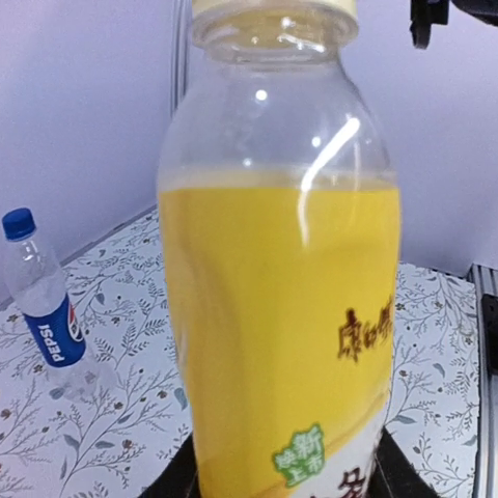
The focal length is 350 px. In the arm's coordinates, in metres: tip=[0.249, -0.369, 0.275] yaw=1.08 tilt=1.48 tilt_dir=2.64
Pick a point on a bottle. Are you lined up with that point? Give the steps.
Bottle: at (281, 225)
Spot straight below the gripper: (289, 423)
Error right in the image ≈ -0.009 m
Error up in the image ≈ -0.017 m, after correcting for the viewing angle (in raw pixels, the point is above the landing spot)
Image right, in the arm's axes = (cos(yaw), sin(yaw)) = (cos(1.08), sin(1.08)) = (0.471, 0.882)
Image up, in the arm's axes = (-sin(yaw), cos(yaw)) = (-0.882, 0.471)
Move = error right * image right + error up * image up = -0.009 * (0.471, 0.882) + (-0.017) * (-0.882, 0.471) = (0.011, -0.016) m
Goal = tip + move = (0.249, -0.369) + (0.011, -0.016) = (0.260, -0.385) m
Distance to move = sqrt(0.011^2 + (-0.016)^2) = 0.019 m
Lined up (within 0.02 m)? 0.019 < 0.02, so yes
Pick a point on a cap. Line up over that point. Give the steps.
Cap: at (18, 223)
Spot straight below the gripper: (289, 423)
Error right in the image ≈ -0.229 m
Error up in the image ≈ 0.162 m
Image right, in the arm's axes = (cos(yaw), sin(yaw)) = (cos(1.08), sin(1.08)) = (0.471, 0.882)
Image up, in the arm's axes = (-sin(yaw), cos(yaw)) = (-0.882, 0.471)
Move = error right * image right + error up * image up = -0.229 * (0.471, 0.882) + 0.162 * (-0.882, 0.471) = (-0.251, -0.126) m
Goal = tip + move = (0.249, -0.369) + (-0.251, -0.126) = (-0.002, -0.495) m
Distance to move = sqrt((-0.251)^2 + (-0.126)^2) = 0.281 m
Lined up already (within 0.02 m)? 0.281 >= 0.02, so no
